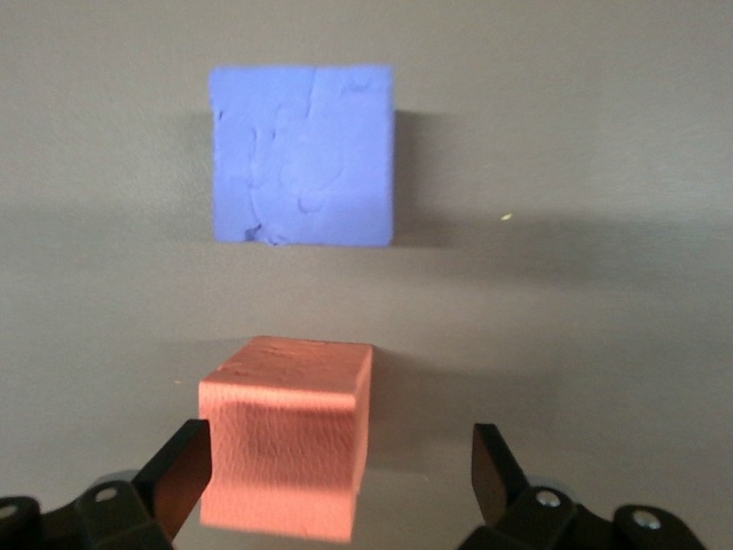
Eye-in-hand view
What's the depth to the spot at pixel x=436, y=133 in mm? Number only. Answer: 202
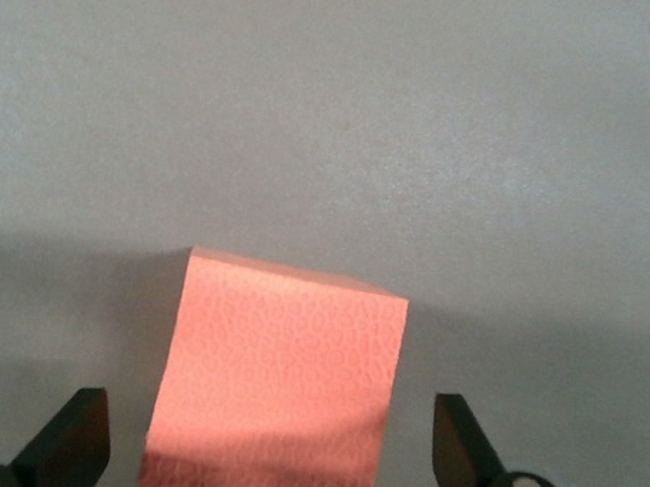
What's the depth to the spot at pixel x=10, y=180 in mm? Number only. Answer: 177
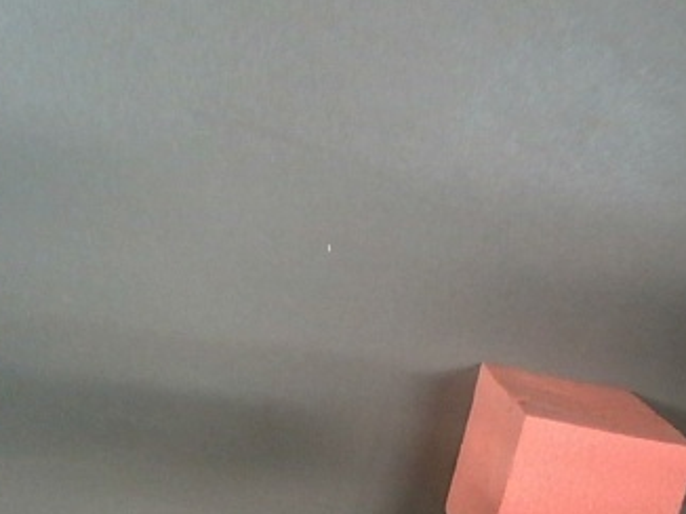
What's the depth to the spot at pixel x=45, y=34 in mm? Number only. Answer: 271
